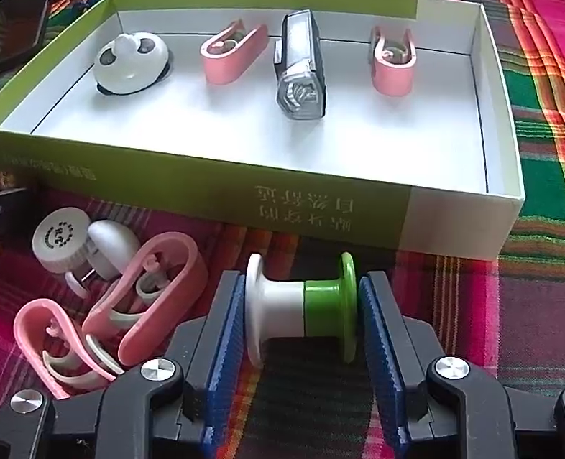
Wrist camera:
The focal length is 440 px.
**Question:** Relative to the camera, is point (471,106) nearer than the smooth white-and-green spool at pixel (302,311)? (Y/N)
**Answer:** N

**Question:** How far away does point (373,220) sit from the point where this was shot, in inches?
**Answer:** Maybe 5.8 in.

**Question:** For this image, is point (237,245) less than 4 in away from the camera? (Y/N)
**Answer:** N

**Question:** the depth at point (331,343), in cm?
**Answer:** Depth: 14.1 cm.

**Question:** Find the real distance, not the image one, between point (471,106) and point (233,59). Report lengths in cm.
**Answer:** Roughly 12.6 cm.

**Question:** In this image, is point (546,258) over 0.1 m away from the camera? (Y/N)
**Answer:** Y

